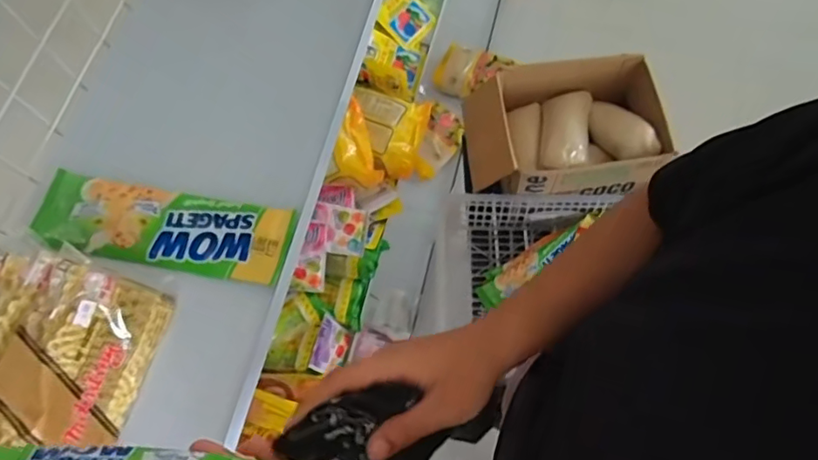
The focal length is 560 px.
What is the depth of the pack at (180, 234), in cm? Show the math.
Edges: (39, 206), (287, 251)
Real size ≈ 25.3 cm
Apparent size = √((287 − 39)² + (251 − 206)²) = 252 px
Distance from the camera = focal length × real size ÷ apparent size = 560 × 25.3 ÷ 252 = 56.2 cm
